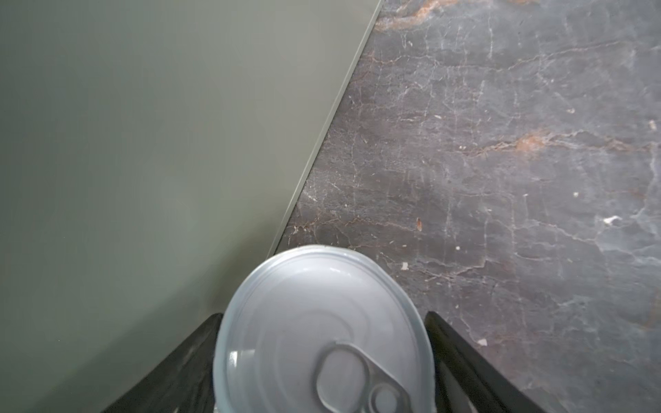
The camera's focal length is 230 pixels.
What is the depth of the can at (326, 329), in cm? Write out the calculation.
Physical span ~ 7.2 cm
Edges: (220, 329), (425, 329)
Span in the image = 425 - 220 = 205 px
Distance = focal length * physical span / span in the image = 230 * 7.2 / 205 = 8.1 cm
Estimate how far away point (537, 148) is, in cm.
14.0
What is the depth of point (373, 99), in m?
0.161
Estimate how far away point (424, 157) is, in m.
0.149
